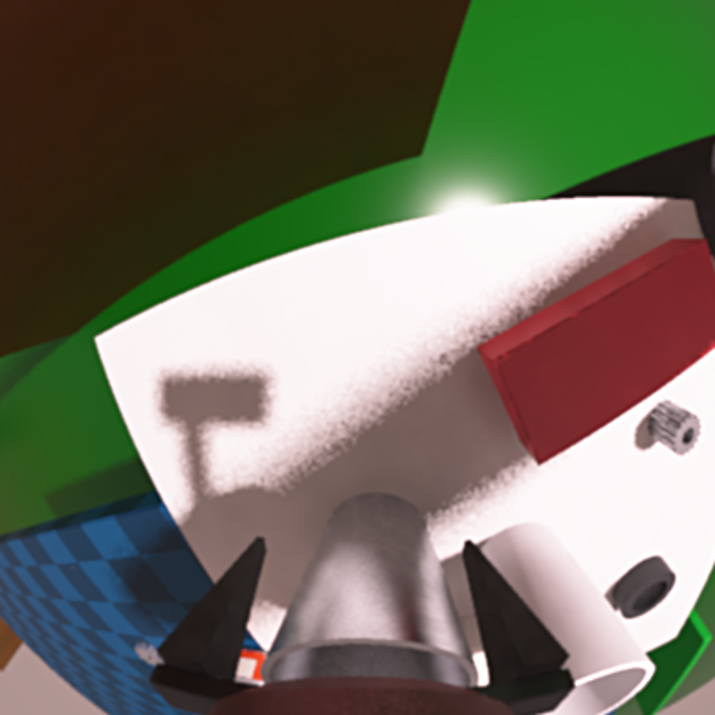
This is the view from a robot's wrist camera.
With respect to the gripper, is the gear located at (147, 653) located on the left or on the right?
Left.
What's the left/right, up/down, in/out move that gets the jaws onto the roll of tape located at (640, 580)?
18.7 cm to the right, then 9.1 cm down, then 4.0 cm forward.
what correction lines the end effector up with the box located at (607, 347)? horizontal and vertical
9.3 cm to the right, then 6.1 cm up.
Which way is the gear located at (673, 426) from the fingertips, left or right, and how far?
15.0 cm to the right.
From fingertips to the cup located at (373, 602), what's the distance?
About 1.7 cm.
